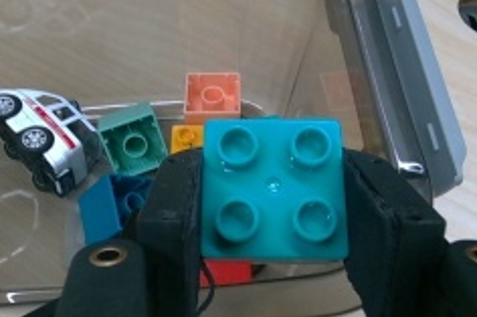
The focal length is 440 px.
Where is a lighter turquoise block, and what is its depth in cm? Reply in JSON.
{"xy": [273, 219], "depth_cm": 9.4}
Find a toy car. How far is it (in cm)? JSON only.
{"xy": [47, 134], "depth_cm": 22.0}
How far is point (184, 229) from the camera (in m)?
0.073
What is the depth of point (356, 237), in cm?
8.7
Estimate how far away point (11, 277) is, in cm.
23.5
